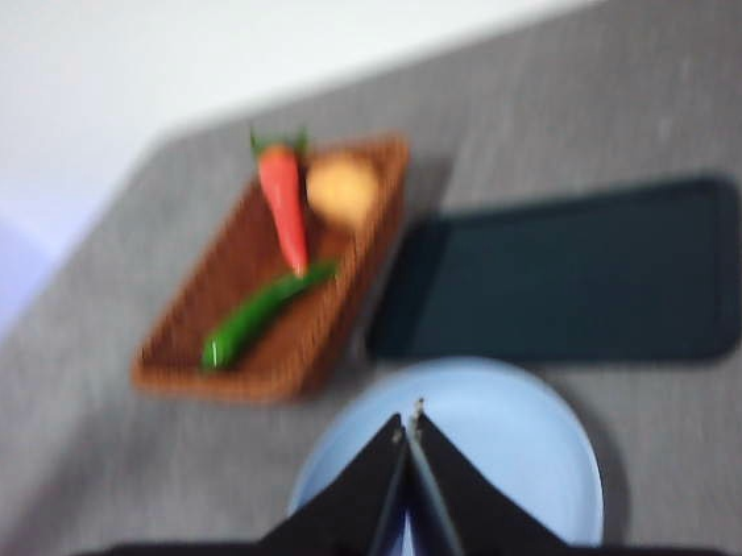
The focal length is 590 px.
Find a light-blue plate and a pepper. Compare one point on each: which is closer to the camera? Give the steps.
Light-blue plate: pixel (519, 434), depth ≈ 37.5 cm
Pepper: pixel (256, 312), depth ≈ 51.7 cm
Compare the depths: 37.5 < 51.7
Closer to the camera: light-blue plate
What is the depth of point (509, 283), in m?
0.45
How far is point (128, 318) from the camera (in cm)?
68.9
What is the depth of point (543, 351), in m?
0.40
